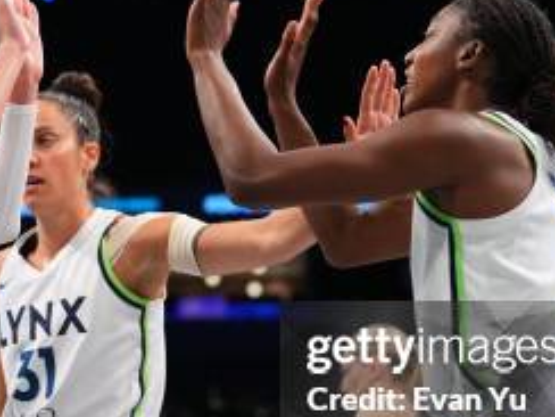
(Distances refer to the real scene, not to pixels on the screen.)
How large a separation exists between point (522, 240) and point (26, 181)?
6.12 ft

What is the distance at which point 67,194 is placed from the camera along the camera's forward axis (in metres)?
5.17

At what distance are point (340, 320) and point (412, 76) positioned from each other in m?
9.27

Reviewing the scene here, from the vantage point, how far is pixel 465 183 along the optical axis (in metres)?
3.34

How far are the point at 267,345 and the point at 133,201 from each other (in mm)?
3568

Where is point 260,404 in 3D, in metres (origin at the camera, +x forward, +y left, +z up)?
(30.36, 0.30, -3.47)

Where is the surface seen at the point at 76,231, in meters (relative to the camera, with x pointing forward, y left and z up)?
(5.15, 0.61, -0.07)

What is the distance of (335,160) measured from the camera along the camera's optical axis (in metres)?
3.34

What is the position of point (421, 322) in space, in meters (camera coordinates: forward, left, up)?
(3.43, -0.29, -0.23)

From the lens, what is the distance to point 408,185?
3314 mm

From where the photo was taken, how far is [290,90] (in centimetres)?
392

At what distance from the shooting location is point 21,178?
4.43 m

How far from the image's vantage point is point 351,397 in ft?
22.1

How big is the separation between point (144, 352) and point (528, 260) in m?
1.82

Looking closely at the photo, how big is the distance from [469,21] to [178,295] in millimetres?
27808

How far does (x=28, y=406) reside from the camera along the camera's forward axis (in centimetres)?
483

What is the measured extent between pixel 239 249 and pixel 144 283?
338mm

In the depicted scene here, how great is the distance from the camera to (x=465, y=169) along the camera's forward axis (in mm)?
3314
